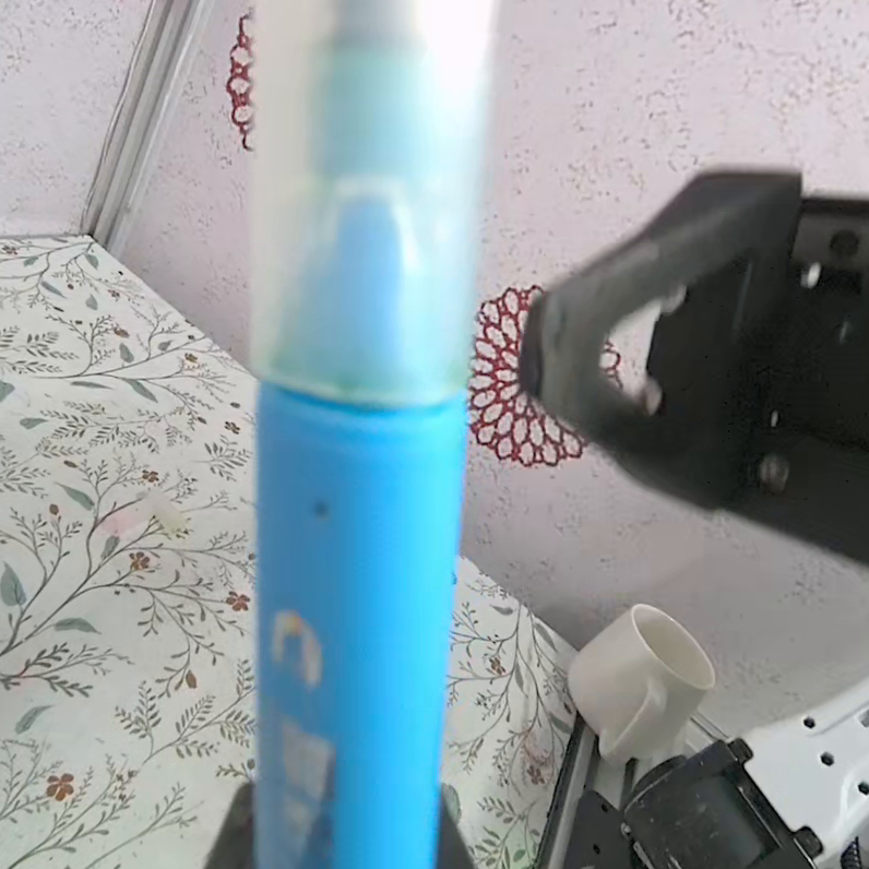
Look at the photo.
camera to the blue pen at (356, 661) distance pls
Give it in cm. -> Roughly 5.4 cm
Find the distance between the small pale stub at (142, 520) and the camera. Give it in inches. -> Roughly 21.7 in
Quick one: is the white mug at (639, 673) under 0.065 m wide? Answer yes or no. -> No
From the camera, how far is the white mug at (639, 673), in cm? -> Roughly 57.7 cm
